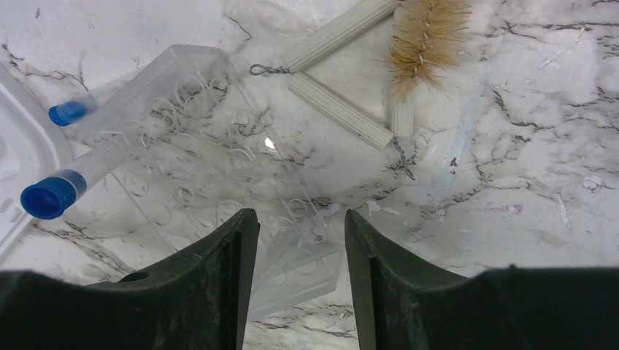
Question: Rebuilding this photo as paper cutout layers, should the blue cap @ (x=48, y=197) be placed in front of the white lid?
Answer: yes

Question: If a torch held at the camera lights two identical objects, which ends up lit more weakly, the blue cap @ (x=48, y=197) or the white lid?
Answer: the white lid

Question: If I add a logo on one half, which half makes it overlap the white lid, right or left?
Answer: left

